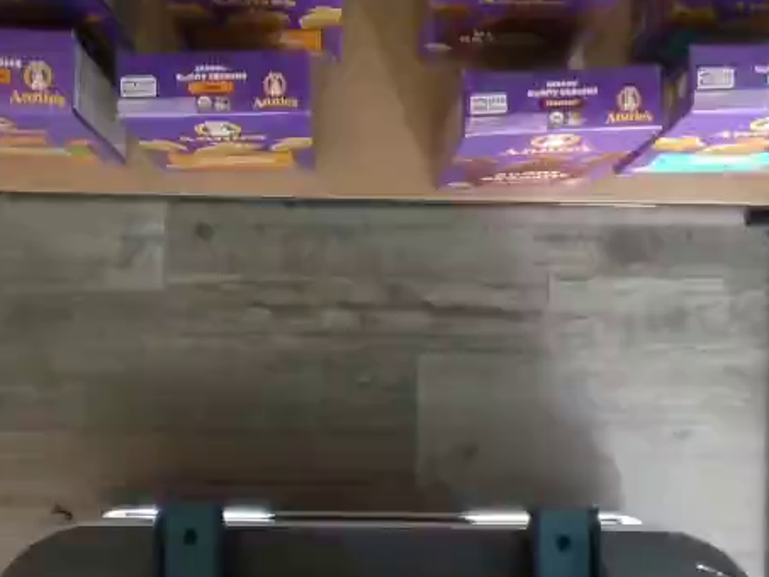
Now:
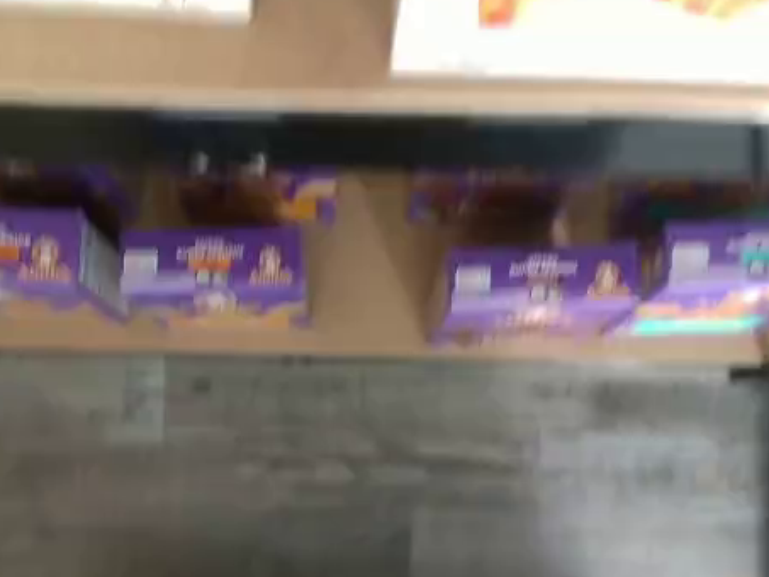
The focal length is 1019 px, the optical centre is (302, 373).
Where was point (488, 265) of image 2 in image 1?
[503, 92]
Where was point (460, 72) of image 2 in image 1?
out of view
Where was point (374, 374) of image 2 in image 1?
[380, 218]
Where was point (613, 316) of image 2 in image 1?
[631, 149]
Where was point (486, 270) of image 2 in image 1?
[502, 97]
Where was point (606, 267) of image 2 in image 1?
[628, 93]
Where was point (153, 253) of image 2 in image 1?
[151, 79]
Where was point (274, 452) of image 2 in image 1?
[277, 298]
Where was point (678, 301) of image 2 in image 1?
[698, 132]
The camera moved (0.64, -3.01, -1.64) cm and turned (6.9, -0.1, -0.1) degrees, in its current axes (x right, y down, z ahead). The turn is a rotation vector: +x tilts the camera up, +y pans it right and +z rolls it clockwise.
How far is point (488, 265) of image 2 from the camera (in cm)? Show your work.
Match in image 1: (503, 92)
Lens distortion: small
Without the rotation = (503, 92) rotated by (-6.9, 0.1, 0.1) degrees = (500, 221)
Parallax in y = 221 - 265 = -44 px
Pixels from centre = 221 - 373 = -152 px
Depth = (focal length * move down - pixels from centre * move ahead) / parallax = (1019 * (-3.01) - (-152) * (-1.64)) / (-44) = (-3067.19 - 249.28) / (-44) = -3316.47 / (-44) = 75.4 cm
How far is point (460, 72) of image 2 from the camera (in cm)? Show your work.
Match in image 1: out of view, so can't triangulate
Estimated depth ≈ 29.9 cm
